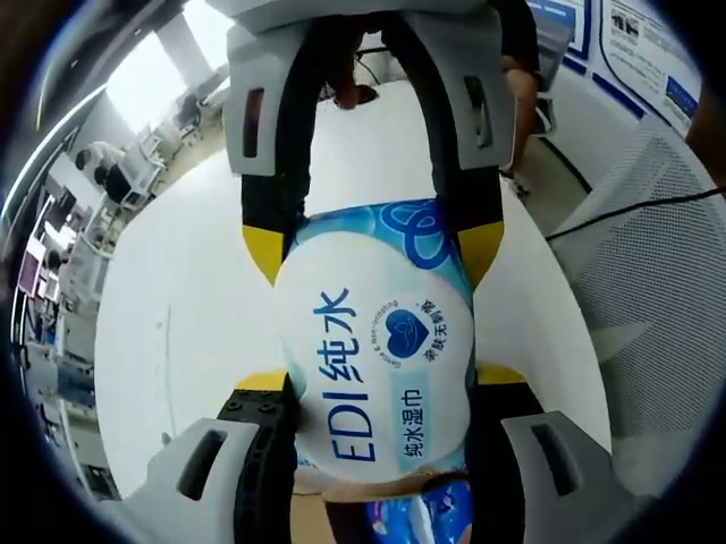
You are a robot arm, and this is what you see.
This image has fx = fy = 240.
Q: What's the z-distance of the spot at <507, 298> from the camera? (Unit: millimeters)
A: ~213 millimeters
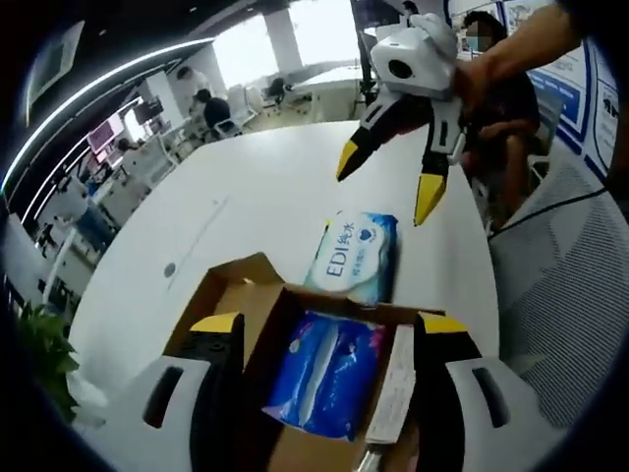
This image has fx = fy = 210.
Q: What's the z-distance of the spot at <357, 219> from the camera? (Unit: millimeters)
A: ~266 millimeters
